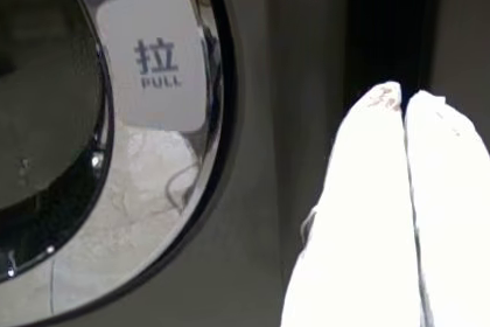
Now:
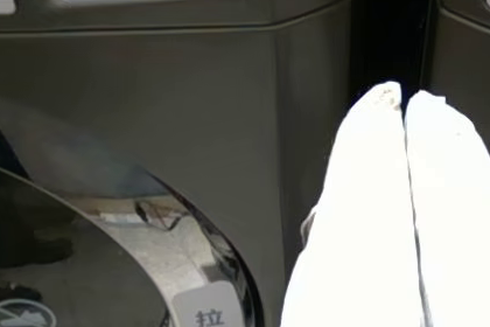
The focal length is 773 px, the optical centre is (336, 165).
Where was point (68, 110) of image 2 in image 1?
out of view
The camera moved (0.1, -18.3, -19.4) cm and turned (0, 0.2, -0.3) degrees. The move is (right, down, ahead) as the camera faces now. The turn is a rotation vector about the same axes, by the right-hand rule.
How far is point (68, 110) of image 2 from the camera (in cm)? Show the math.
Same point in image 1: out of view, so can't triangulate
Depth ≈ 45.2 cm
